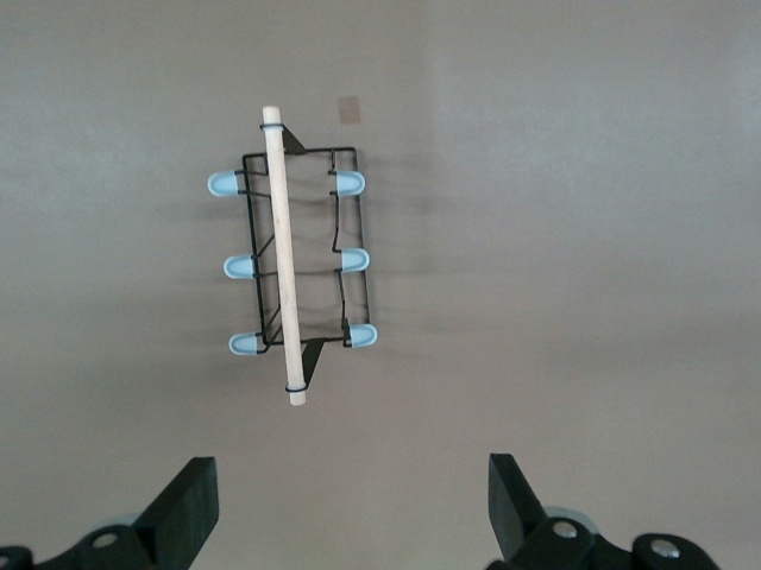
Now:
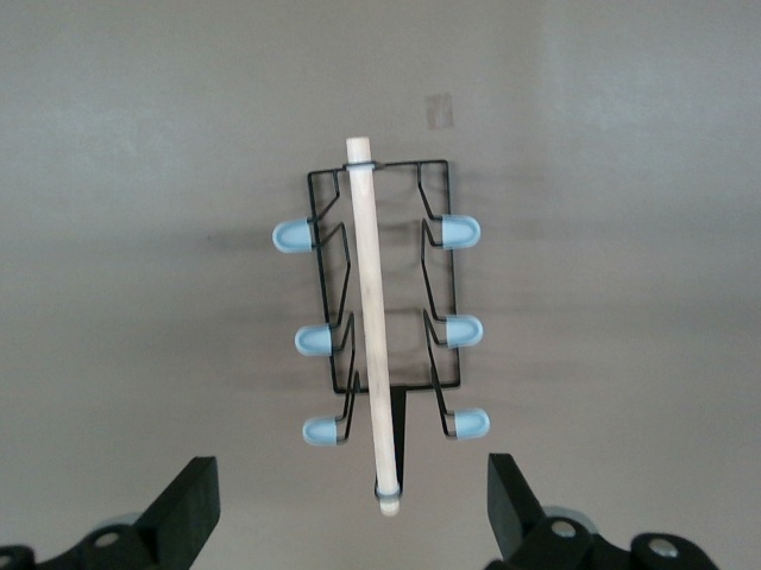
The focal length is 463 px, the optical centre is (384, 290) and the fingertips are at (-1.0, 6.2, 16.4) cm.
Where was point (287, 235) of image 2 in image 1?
[218, 184]
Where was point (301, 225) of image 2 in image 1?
[230, 175]
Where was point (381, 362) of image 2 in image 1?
[288, 276]
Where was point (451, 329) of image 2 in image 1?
[345, 258]
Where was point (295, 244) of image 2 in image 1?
[225, 190]
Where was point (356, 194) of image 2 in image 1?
[269, 147]
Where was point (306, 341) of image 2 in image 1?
[232, 268]
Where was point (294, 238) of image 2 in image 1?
[224, 185]
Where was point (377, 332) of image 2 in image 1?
[285, 253]
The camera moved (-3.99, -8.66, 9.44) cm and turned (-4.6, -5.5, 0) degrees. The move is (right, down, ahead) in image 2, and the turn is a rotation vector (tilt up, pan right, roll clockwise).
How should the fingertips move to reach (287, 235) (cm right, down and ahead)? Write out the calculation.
Same point in image 1: (218, 184)
Lens distortion: small
Without the rotation = (218, 184) rotated by (4.6, 5.5, 0) degrees = (264, 148)
Parallax in y = 148 - 235 = -87 px
Pixels from centre = 148 - 290 = -142 px
Depth = (focal length × move down - pixels from centre × move ahead) / parallax = (463 × (-8.66) - (-142) × 9.44) / (-87) = (-4009.58 - (-1340.48)) / (-87) = -2669.1 / (-87) = 30.7 cm
Right of the camera = (x - centre x) × depth / focal length = (287 - 384) × 30.7 / 463 = -6.4 cm
Down from the camera = (y - centre y) × depth / focal length = (235 - 290) × 30.7 / 463 = -3.6 cm
From the fingertips = (right, down, depth) - fingertips = (-6.4, -3.6, 30.7) - (-1.0, 6.2, 16.4) = (-5.4, -9.8, 14.3) cm
Would the fingertips close on that exact spot? no
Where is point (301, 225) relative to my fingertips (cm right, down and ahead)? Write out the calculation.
Same point in image 1: (230, 175)
Lens distortion: small
Without the rotation = (230, 175) rotated by (4.6, 5.5, 0) degrees = (275, 138)
Parallax in y = 138 - 225 = -87 px
Pixels from centre = 138 - 290 = -152 px
Depth = (focal length × move down - pixels from centre × move ahead) / parallax = (463 × (-8.66) - (-152) × 9.44) / (-87) = (-4009.58 - (-1434.88)) / (-87) = -2574.7 / (-87) = 29.6 cm
Right of the camera = (x - centre x) × depth / focal length = (301 - 384) × 29.6 / 463 = -5.3 cm
Down from the camera = (y - centre y) × depth / focal length = (225 - 290) × 29.6 / 463 = -4.2 cm
From the fingertips = (right, down, depth) - fingertips = (-5.3, -4.2, 29.6) - (-1.0, 6.2, 16.4) = (-4.3, -10.4, 13.2) cm
Would the fingertips close on that exact spot? no
